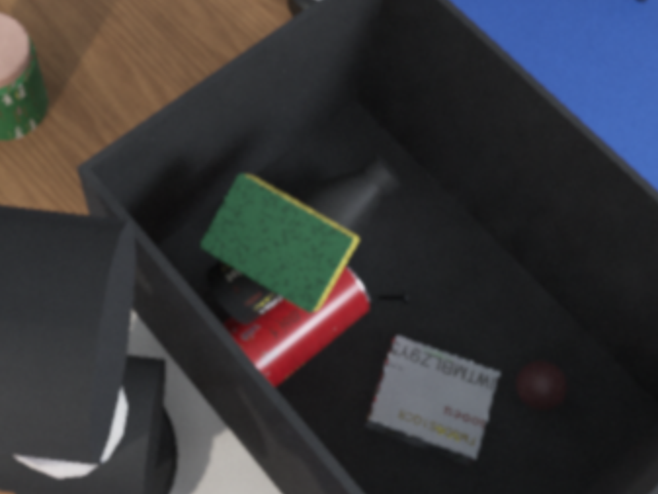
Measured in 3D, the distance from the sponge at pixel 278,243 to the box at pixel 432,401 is 21.2 centimetres.
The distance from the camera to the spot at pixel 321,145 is 94.9 centimetres.
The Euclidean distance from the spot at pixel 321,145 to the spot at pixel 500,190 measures 17.7 centimetres.
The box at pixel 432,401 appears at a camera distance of 84.3 centimetres.
